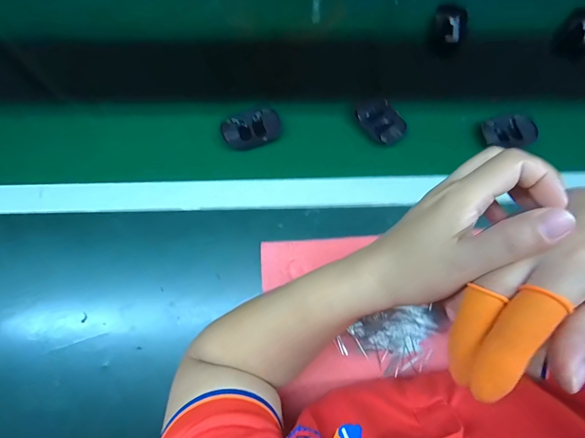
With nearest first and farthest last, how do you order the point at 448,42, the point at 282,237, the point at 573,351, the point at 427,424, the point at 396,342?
the point at 573,351
the point at 427,424
the point at 396,342
the point at 282,237
the point at 448,42

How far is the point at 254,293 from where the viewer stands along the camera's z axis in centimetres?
41.6

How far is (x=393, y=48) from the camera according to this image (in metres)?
0.599

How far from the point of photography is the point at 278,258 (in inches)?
15.99

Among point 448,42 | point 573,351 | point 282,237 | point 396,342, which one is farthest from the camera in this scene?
point 448,42

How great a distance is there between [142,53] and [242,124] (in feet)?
0.897

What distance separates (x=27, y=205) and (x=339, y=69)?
583 mm

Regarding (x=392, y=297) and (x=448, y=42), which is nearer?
(x=392, y=297)

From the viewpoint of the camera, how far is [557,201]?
17.6cm

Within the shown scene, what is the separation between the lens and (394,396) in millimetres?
276

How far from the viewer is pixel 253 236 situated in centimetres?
42.8

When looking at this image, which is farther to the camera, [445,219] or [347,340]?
[347,340]

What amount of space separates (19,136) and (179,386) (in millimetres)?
487

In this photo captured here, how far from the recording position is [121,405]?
0.381 m

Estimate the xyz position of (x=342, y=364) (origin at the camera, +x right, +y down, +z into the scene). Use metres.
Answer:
(0.060, 0.173, 0.368)

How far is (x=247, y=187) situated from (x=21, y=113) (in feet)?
1.324

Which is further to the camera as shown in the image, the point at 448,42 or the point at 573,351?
the point at 448,42

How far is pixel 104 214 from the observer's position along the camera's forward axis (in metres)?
0.428

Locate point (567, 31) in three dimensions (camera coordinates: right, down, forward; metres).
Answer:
(0.516, -0.351, 0.557)

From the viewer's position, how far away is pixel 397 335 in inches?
14.59

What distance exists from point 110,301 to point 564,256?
45.3 centimetres

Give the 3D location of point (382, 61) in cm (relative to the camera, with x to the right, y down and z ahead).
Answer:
(18.3, -31.4, 61.9)

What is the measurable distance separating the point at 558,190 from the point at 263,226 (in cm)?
32.3
